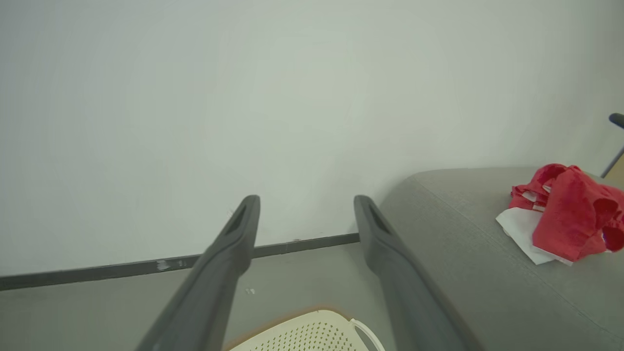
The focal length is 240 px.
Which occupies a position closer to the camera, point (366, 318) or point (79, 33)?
point (79, 33)

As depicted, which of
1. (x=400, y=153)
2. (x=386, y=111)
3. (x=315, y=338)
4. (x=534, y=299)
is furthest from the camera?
(x=400, y=153)

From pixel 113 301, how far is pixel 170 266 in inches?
5.40

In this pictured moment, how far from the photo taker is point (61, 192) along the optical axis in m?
0.448

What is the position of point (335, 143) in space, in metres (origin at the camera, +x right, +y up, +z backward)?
(0.059, 0.063, -0.600)

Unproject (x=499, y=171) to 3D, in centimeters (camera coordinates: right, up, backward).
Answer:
(57.7, -0.9, -71.6)

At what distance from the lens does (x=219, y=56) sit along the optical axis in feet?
1.369

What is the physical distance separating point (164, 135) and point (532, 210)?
74.8 cm

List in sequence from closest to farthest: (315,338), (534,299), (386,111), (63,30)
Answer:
(63,30)
(534,299)
(315,338)
(386,111)

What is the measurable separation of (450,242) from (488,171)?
31.6 centimetres

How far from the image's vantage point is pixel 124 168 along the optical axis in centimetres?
46.7

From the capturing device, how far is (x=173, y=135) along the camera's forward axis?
0.465m

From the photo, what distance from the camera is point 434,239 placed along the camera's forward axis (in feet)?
1.845

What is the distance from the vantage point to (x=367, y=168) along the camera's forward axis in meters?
0.683

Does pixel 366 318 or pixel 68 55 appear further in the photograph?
pixel 366 318

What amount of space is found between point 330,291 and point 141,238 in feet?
1.667

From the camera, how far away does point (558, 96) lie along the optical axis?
31.23 inches

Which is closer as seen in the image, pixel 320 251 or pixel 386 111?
pixel 386 111

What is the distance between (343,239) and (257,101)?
0.556 m

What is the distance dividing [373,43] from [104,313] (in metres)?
0.829

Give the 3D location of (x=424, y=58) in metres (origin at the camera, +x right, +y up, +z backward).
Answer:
(0.265, 0.257, -0.551)

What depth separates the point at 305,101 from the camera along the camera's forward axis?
0.516 metres

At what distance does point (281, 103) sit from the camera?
0.500 m
